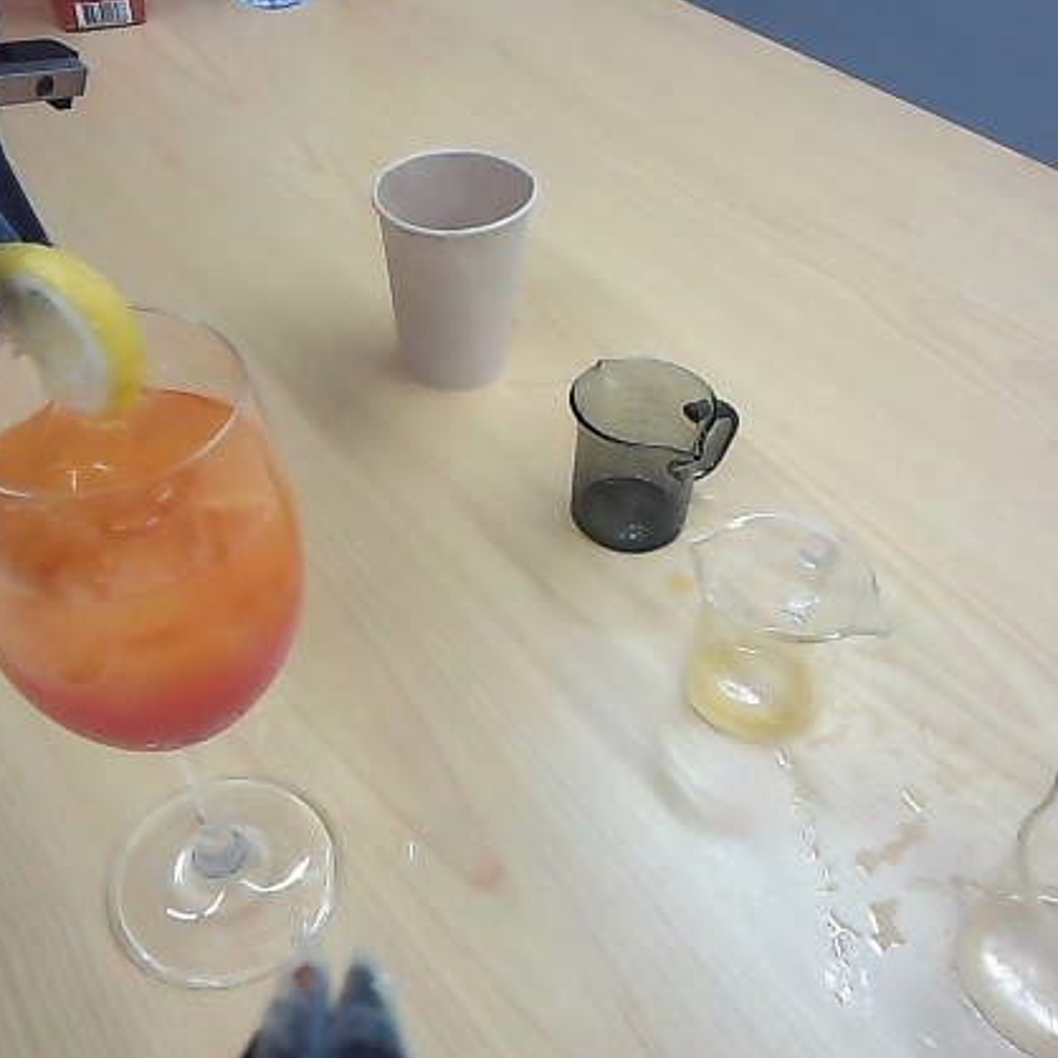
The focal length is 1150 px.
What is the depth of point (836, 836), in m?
0.389
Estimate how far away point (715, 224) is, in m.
0.673
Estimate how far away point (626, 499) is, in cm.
46.6
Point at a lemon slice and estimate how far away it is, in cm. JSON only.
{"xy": [72, 325], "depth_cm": 24.7}
